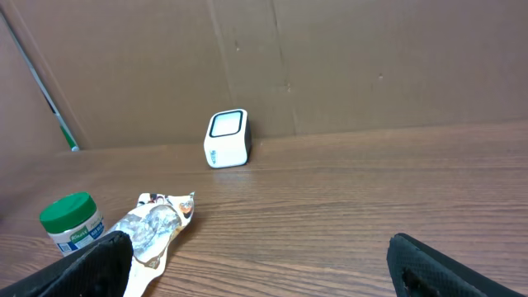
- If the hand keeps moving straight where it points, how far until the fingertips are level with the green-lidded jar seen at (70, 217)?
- 0.219 m.
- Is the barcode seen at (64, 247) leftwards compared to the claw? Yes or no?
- Yes.
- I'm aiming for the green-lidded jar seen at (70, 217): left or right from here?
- Left.
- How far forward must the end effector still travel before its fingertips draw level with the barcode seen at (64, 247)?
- 0.210 m.
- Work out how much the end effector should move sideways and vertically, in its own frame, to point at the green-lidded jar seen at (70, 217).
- 0.265 m to the left, 0.169 m down.
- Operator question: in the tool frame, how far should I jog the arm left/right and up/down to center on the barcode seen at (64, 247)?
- 0.282 m to the left, 0.216 m down.
